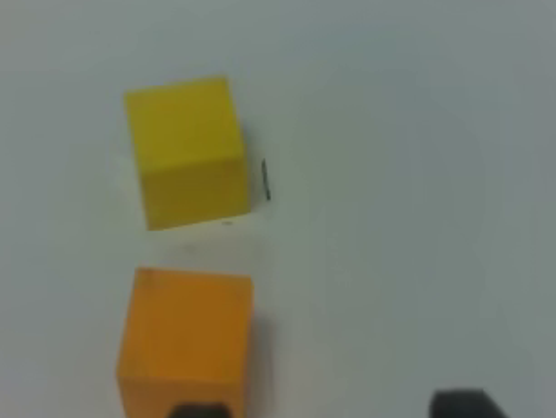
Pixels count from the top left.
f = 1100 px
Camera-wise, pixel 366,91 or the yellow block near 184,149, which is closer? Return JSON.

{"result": "yellow block near 184,149"}

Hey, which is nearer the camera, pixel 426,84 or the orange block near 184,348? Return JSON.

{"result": "orange block near 184,348"}

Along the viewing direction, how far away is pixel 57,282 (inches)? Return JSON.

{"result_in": 16}

